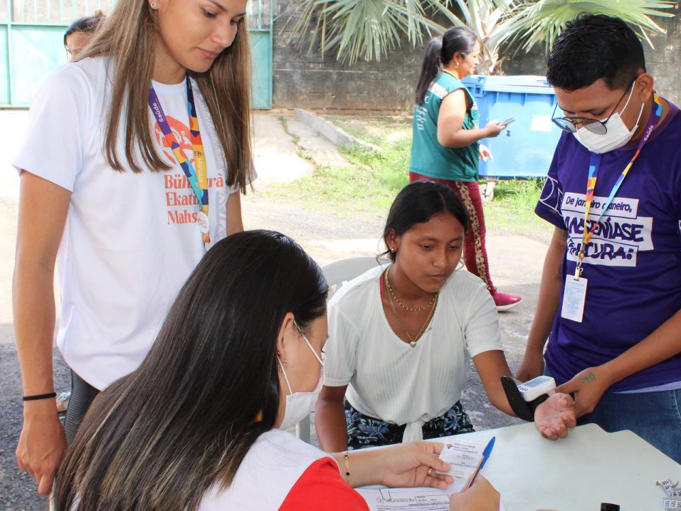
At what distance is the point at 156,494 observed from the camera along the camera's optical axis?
1192 millimetres

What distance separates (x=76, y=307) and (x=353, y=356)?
89 cm

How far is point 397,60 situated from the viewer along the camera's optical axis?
11602 millimetres

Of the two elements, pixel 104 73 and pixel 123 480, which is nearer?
pixel 123 480

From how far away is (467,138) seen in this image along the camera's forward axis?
15.8 ft

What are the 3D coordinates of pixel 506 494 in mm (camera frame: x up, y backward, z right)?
(-494, -1724, 342)

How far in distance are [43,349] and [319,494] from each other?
759 mm

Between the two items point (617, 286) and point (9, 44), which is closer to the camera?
point (617, 286)

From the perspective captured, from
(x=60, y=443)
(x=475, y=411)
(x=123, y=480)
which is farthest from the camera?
(x=475, y=411)

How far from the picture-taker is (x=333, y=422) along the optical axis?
7.71ft

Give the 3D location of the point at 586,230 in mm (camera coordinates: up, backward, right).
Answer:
(64, -2106, 626)

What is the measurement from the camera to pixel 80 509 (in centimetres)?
128

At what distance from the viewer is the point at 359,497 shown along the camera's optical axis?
1.22 m

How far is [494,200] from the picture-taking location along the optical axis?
907cm

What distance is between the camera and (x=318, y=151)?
10.0 meters

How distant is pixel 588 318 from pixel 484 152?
3.80 m

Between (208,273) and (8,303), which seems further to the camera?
(8,303)

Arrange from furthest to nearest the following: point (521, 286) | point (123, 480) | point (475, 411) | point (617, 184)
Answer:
1. point (521, 286)
2. point (475, 411)
3. point (617, 184)
4. point (123, 480)

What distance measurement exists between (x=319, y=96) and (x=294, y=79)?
1.34ft

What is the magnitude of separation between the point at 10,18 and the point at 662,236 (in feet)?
35.4

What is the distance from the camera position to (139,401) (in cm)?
127

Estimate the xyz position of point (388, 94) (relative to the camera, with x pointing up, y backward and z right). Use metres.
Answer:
(2.25, -11.77, 0.68)

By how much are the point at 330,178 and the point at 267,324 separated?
8.17m
